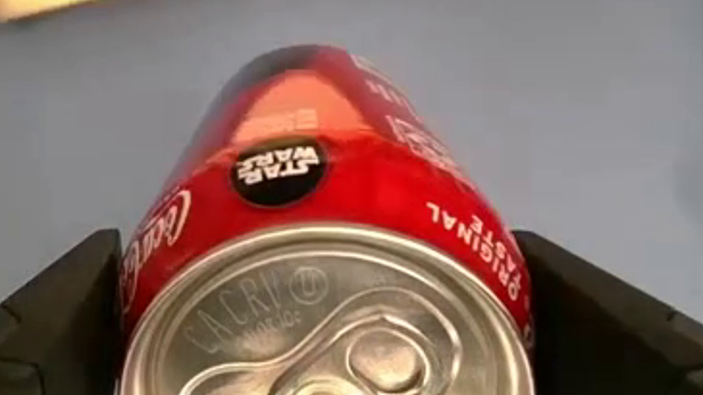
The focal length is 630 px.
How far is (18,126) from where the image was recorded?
26.0 centimetres

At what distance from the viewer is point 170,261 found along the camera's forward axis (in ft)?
0.255

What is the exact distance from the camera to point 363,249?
0.077 metres

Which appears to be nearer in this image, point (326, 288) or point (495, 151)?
point (326, 288)

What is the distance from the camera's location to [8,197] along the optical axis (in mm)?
264

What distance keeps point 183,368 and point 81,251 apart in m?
0.024

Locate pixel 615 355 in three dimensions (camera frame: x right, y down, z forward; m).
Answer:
(0.029, 0.018, 0.077)

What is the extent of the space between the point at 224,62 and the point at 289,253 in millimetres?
231

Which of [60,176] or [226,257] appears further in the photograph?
[60,176]

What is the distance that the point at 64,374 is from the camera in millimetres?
64

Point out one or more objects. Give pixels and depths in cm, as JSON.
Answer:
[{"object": "red can", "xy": [324, 311], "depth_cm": 7.9}]

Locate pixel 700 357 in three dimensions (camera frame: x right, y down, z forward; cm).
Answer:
(3.6, 1.7, 7.2)

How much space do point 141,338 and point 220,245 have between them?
1.5 centimetres

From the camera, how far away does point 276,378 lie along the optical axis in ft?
0.266

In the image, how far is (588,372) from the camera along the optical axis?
0.265 feet

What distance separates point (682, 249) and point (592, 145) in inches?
4.02

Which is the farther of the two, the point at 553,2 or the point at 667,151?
the point at 667,151

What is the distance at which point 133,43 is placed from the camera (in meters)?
0.272
